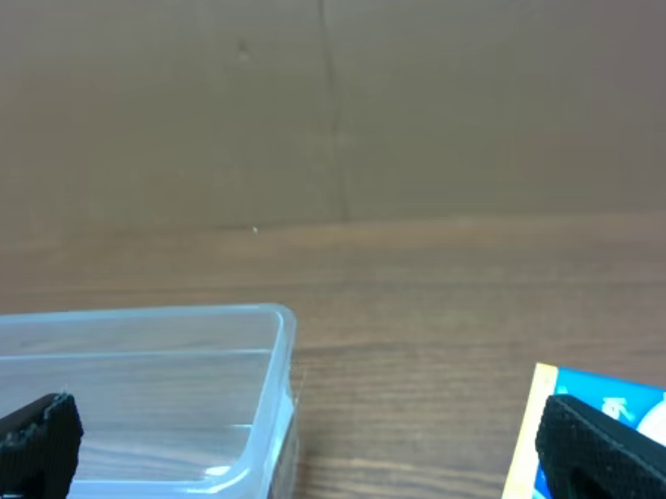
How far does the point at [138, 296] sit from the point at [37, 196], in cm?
30.8 cm

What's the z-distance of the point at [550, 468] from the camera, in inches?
3.7 in

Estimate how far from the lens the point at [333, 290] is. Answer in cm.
49.1 cm

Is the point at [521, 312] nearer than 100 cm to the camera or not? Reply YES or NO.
YES

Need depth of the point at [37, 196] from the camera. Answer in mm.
690 mm

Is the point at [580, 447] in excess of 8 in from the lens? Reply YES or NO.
NO

